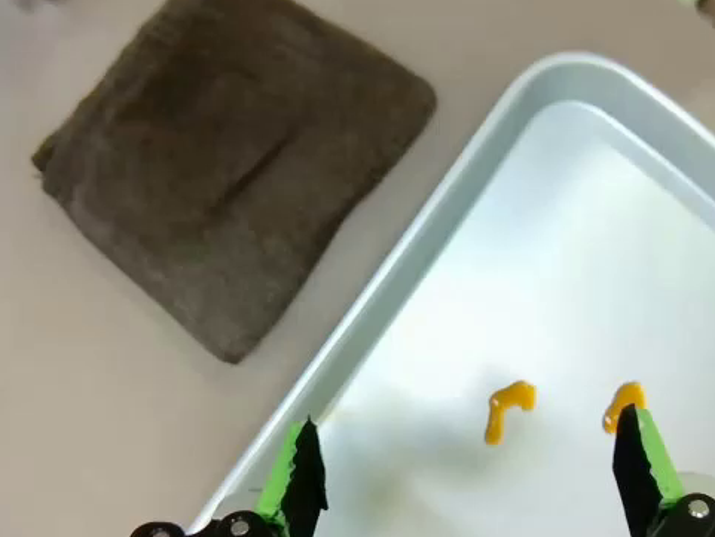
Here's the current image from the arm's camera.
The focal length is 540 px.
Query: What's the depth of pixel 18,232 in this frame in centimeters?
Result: 25.7
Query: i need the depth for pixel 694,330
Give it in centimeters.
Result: 23.9
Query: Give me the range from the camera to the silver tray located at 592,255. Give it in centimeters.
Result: 24.7
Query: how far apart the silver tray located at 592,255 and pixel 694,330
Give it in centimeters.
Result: 7.0
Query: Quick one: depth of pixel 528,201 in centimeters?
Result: 25.2
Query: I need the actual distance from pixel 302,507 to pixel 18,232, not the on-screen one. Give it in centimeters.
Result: 23.9
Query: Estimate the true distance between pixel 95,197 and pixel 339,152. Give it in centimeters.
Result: 12.1
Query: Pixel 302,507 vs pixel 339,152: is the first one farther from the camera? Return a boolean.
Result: false
